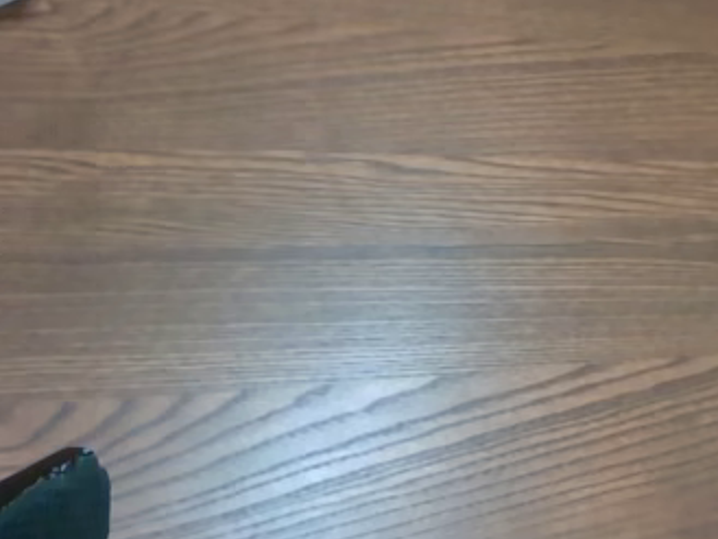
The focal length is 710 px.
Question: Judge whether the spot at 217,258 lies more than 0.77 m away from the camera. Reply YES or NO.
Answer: NO

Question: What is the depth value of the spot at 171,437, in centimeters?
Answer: Estimated at 41.3 cm.

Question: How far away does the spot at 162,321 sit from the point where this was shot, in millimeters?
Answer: The depth is 438 mm.

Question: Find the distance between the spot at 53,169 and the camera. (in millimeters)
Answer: Roughly 466 mm.

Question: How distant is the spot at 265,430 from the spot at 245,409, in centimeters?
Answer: Around 1.7 cm, point to point.

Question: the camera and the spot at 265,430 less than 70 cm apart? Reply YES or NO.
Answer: YES

